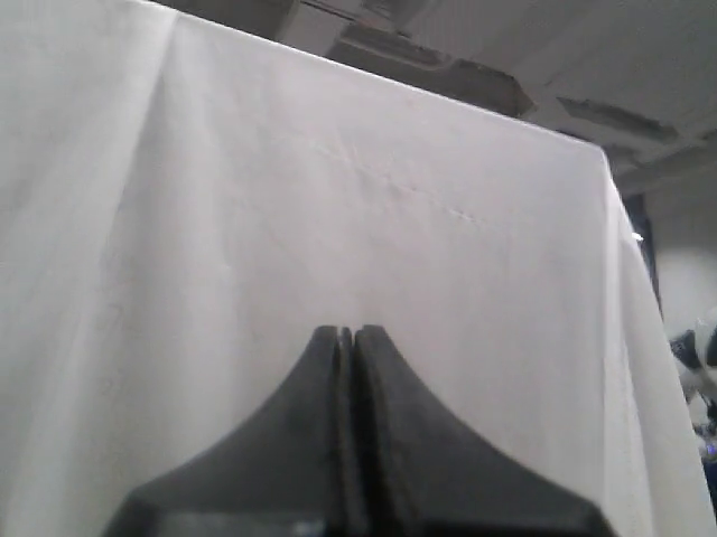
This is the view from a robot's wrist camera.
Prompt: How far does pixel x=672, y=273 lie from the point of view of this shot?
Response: Approximately 3.604m.

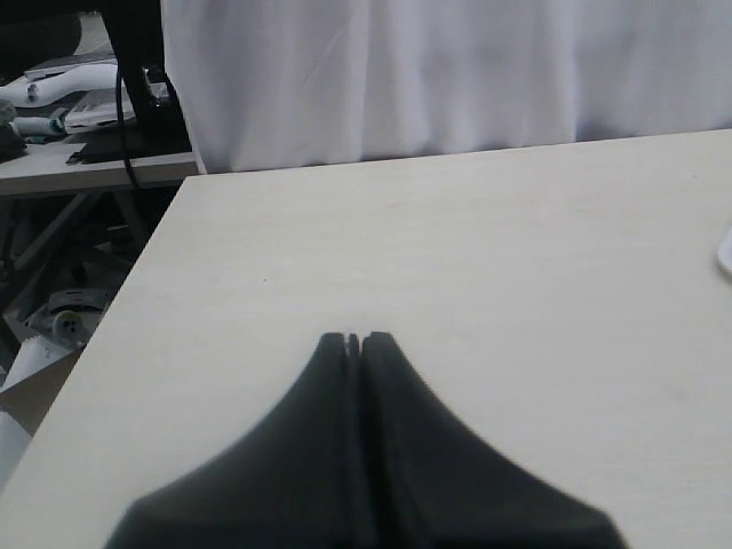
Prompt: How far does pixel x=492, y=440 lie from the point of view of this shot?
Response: Approximately 0.327m.

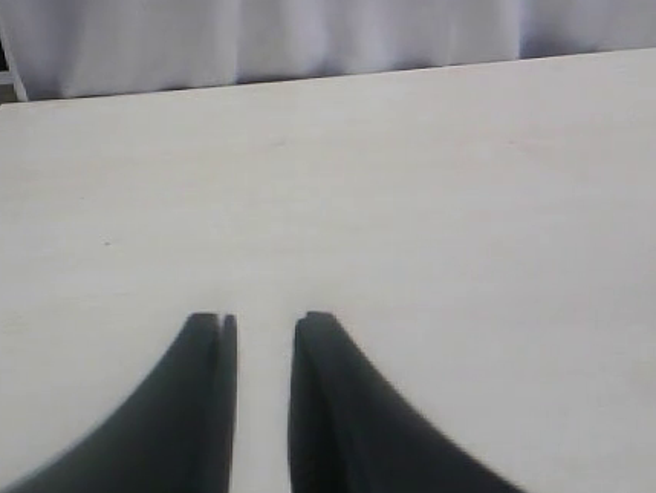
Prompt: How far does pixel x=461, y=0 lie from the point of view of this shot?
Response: Approximately 0.653m.

